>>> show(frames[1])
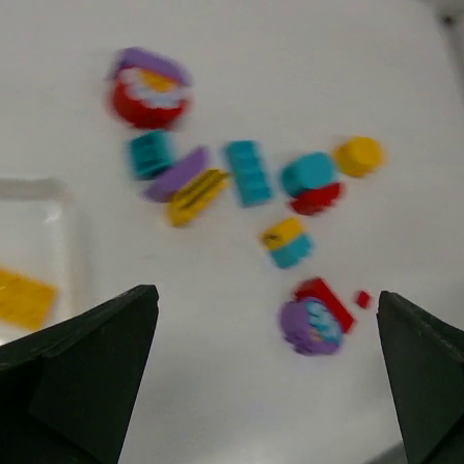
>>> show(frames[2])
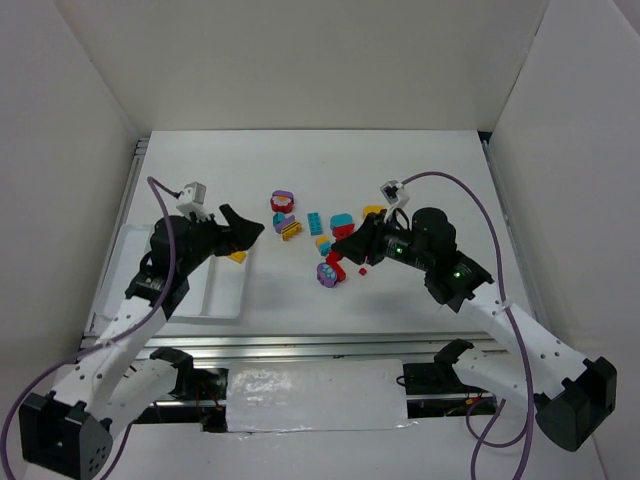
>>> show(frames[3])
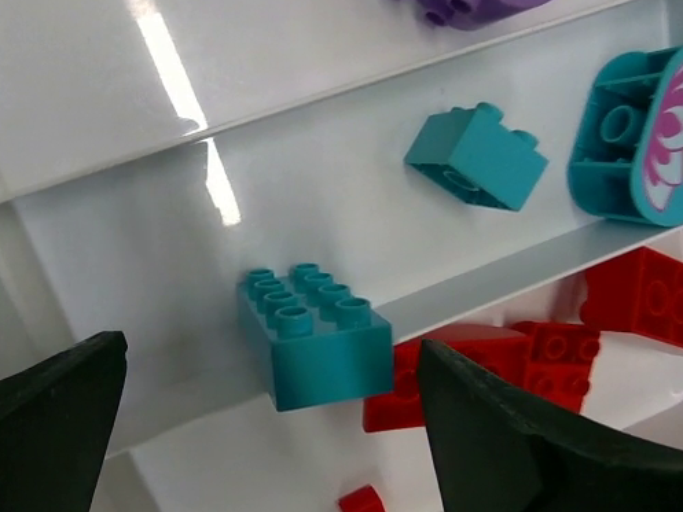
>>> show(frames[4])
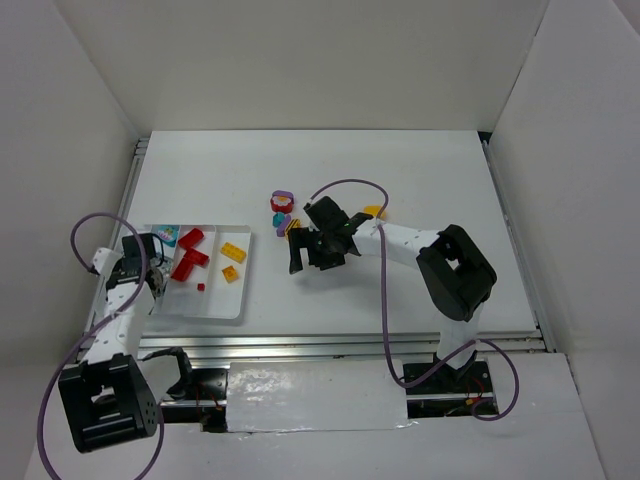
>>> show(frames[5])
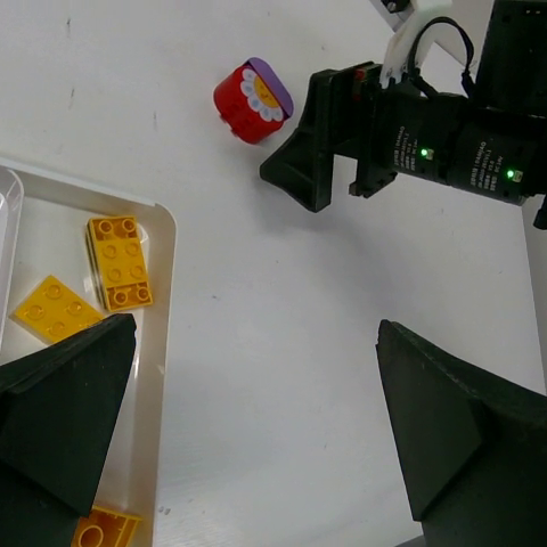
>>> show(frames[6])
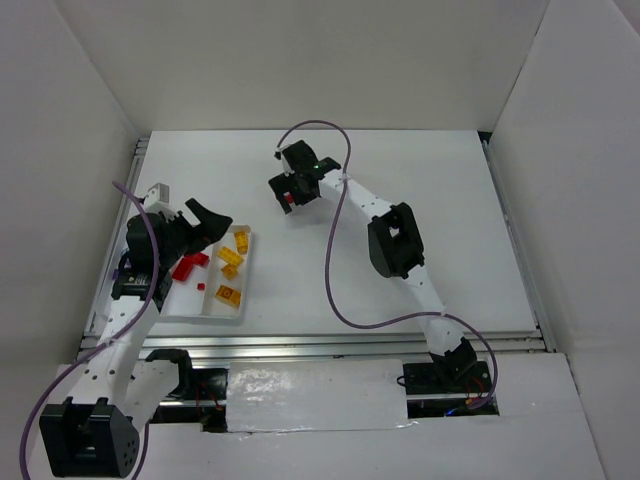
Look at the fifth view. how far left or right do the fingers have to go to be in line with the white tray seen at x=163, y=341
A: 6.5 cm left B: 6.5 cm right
A
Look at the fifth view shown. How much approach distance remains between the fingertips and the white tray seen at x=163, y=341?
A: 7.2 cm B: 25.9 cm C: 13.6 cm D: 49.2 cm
A
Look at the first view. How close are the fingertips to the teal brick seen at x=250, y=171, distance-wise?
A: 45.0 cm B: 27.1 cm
B
